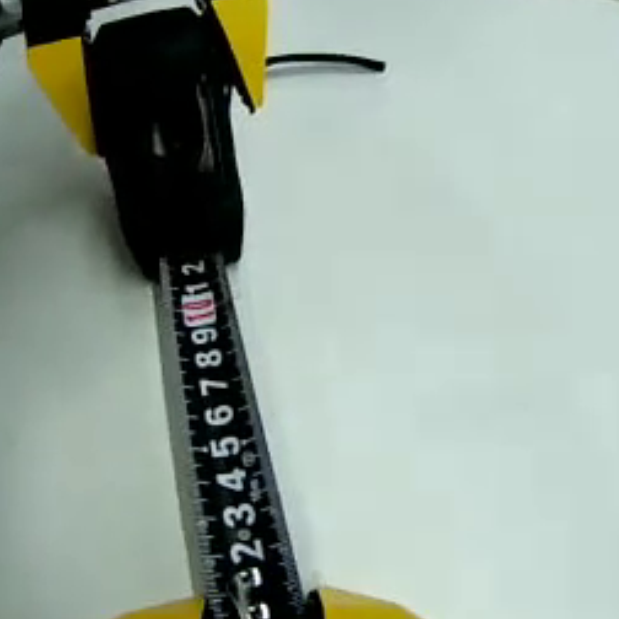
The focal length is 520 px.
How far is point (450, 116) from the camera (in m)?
0.26
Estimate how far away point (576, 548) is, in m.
0.13
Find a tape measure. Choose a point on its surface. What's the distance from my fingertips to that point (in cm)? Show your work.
Where the fingertips would meet: at (283, 587), depth: about 12.5 cm
Tape measure: at (254, 593), depth: about 11.4 cm
Ahead = object depth - fingertip depth = 11.4 - 12.5 = -1.1 cm
Right of the fingertips: about -0.7 cm
Down from the fingertips: about -0.4 cm
Straight-line distance = sqrt(ahead^2 + right^2 + down^2) = sqrt((-1.1)^2 + (-0.7)^2 + (-0.4)^2) = 1.4 cm
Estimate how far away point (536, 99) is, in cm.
27.6
